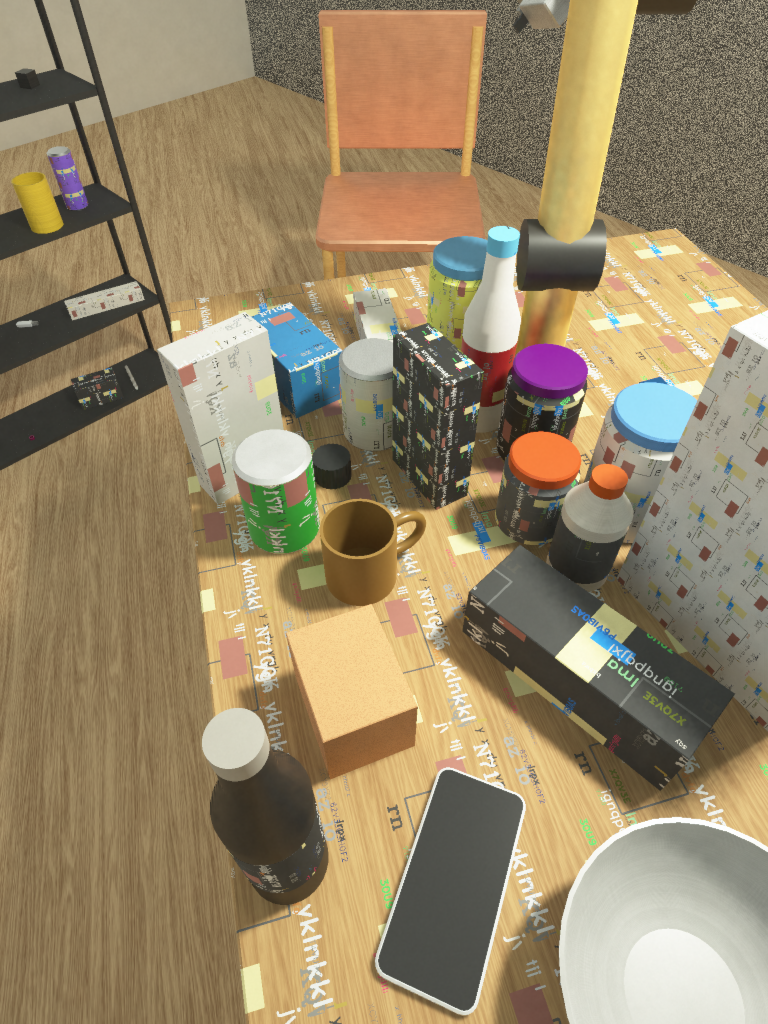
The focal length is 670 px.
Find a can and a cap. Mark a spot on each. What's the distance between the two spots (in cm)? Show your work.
Can: pixel (367, 393), depth ≈ 70.7 cm
Cap: pixel (332, 466), depth ≈ 72.0 cm
Offset in the image plane ≈ 8.6 cm
Depth offset = 72.0 - 70.7 = 1.3 cm
Total distance = sqrt(offset in the image plane^2 + depth offset^2) = sqrt(8.6^2 + 1.3^2) = 8.7 cm
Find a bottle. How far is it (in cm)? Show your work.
Pixel: (592, 528)
Edge pixels: (561, 511), (623, 537)
Size in pixels = sqrt((623 - 561)^2 + (537 - 511)^2) = 67 px
Physical size ≈ 5.7 cm
Distance from the camera = focal length * physical size / size in pixels = 670 * 5.7 / 67 = 57.0 cm
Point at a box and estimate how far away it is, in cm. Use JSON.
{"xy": [301, 360], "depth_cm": 77.5}
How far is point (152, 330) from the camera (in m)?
2.240
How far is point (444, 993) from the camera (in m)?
0.436
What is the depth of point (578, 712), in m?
0.550
